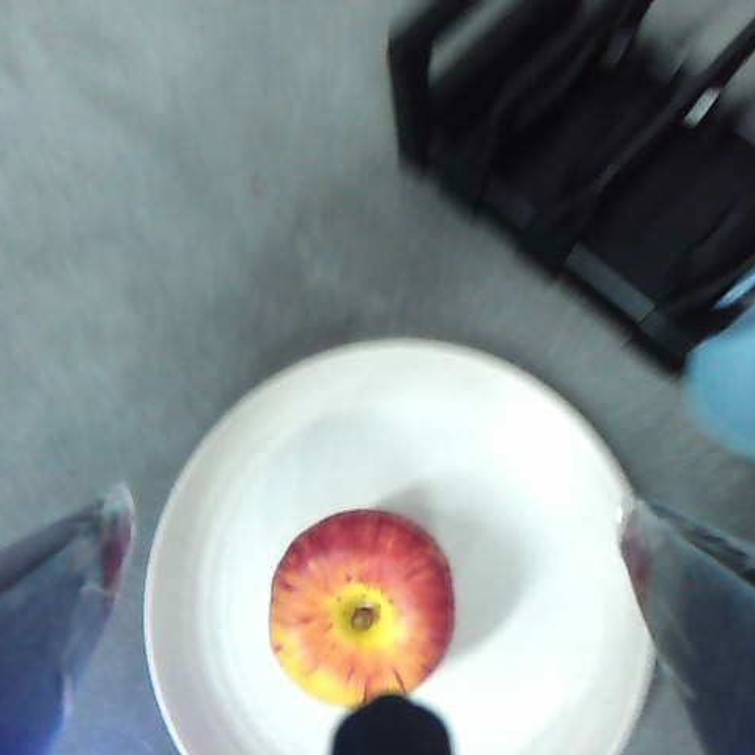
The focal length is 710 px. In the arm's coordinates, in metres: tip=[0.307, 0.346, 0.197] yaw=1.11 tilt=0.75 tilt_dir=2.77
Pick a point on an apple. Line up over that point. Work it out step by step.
Apple: at (360, 604)
Where the gripper would land: (401, 574)
Error right in the image ~ -0.013 m
Error up in the image ~ -0.010 m
Image right, in the arm's axes = (cos(yaw), sin(yaw)) = (cos(1.11), sin(1.11)) = (0.445, 0.896)
Image up, in the arm's axes = (-sin(yaw), cos(yaw)) = (-0.896, 0.445)
Move = error right * image right + error up * image up = -0.013 * (0.445, 0.896) + (-0.010) * (-0.896, 0.445) = (0.003, -0.016) m
New position = tip + move = (0.307, 0.346) + (0.003, -0.016) = (0.310, 0.330) m
Distance to move = sqrt(0.003**2 + (-0.016)**2) = 0.016 m
Lined up before the move (within 0.02 m)? 0.016 < 0.02, so yes
